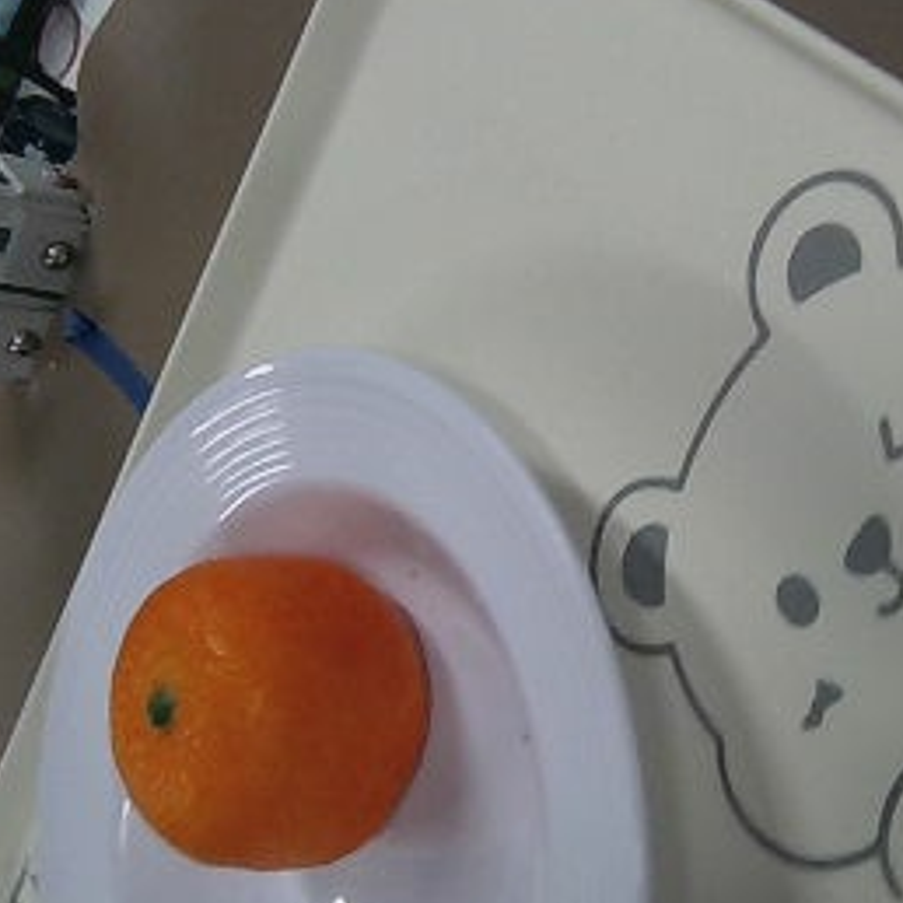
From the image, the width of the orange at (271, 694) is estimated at 7.0 centimeters.
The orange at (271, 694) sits 33.7 centimeters from the camera.
